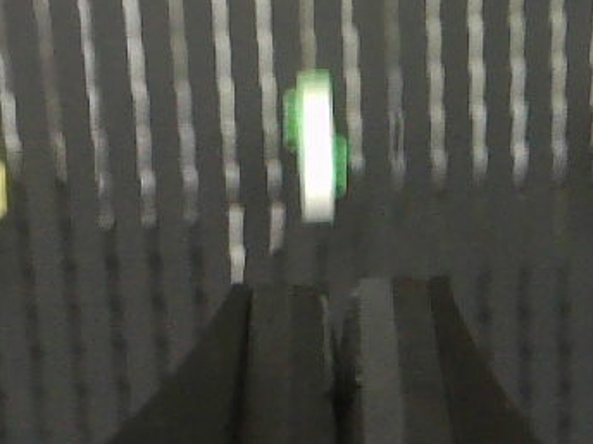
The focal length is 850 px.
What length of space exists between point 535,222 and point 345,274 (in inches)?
3.08

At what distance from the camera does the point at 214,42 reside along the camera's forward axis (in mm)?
316

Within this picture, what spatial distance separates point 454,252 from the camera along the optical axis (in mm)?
340

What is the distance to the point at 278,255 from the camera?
33.9cm

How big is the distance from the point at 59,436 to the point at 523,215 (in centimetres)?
20.4

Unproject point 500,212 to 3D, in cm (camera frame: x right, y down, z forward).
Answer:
(8.1, -0.4, 33.6)

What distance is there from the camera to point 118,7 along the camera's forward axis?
1.023 ft

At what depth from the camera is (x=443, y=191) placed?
334 mm

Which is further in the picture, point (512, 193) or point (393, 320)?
point (512, 193)

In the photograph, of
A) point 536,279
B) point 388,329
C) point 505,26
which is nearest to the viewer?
point 388,329

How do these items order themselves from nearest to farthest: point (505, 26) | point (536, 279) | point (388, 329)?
1. point (388, 329)
2. point (505, 26)
3. point (536, 279)

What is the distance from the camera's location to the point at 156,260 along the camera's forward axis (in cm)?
33.9

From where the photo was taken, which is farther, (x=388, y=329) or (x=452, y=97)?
(x=452, y=97)

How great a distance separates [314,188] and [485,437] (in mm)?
237

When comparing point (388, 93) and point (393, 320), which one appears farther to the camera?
point (388, 93)

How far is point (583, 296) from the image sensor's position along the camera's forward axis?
1.135 feet

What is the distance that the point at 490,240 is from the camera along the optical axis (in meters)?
0.339

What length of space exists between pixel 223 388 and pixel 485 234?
26.1 cm

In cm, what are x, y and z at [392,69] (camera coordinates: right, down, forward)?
(3.7, -5.8, 32.1)

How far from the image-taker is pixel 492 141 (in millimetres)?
328

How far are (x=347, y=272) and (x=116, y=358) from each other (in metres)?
0.097

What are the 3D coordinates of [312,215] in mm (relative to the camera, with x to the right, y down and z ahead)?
(6, -2, 335)

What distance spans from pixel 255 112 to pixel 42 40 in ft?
0.272
